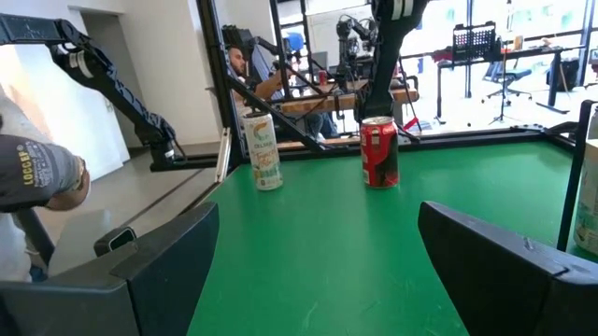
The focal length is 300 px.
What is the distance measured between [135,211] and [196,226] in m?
2.872

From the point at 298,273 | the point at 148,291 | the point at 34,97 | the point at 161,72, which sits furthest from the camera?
the point at 161,72

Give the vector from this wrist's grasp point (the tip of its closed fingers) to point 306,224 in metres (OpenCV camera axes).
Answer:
(0.003, 0.072, 0.381)

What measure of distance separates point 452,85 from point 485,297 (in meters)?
4.028

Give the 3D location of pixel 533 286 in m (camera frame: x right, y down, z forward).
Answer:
(0.049, 0.025, 0.063)

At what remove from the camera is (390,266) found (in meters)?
0.362

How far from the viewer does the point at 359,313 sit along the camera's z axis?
0.303 metres

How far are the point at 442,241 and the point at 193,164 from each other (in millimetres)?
780

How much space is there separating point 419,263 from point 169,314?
1.125 ft

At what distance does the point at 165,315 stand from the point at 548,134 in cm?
83.0

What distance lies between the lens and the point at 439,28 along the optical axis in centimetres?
332.3

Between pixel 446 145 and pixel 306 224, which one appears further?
pixel 446 145

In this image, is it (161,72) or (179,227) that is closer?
(179,227)

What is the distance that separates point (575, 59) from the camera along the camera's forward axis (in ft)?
10.798

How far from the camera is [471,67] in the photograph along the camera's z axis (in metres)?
3.486

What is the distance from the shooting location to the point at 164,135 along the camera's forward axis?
746 mm

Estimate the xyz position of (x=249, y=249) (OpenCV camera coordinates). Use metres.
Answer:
(-0.070, 0.118, 0.442)

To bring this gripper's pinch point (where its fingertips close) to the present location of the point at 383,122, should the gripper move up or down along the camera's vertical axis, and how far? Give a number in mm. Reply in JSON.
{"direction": "up", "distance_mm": 100}

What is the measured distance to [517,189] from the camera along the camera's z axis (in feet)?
1.600

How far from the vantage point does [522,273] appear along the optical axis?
0.065m

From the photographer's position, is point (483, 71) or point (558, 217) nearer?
point (558, 217)

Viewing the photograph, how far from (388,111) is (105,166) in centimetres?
408.0

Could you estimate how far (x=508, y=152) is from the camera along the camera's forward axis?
0.639 metres

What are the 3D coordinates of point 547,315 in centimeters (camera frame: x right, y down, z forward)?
(5.0, 3.0, 6.0)

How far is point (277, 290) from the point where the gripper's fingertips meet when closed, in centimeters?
27.5

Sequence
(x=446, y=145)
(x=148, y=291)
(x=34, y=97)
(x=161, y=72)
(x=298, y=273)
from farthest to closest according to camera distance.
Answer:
(x=161, y=72), (x=34, y=97), (x=446, y=145), (x=298, y=273), (x=148, y=291)

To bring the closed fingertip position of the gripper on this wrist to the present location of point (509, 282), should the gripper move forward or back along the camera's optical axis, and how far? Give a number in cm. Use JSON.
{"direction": "back", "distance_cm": 4.0}
